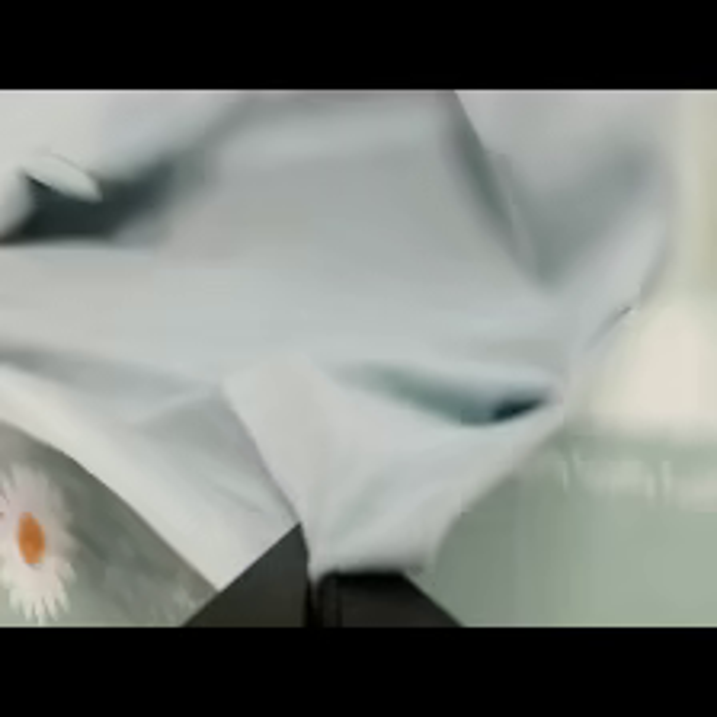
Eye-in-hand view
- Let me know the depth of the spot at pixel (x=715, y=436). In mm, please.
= 282
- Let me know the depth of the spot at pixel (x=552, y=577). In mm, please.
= 327
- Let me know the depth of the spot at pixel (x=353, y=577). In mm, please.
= 155
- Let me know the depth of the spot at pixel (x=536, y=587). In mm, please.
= 332
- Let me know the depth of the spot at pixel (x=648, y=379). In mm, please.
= 295
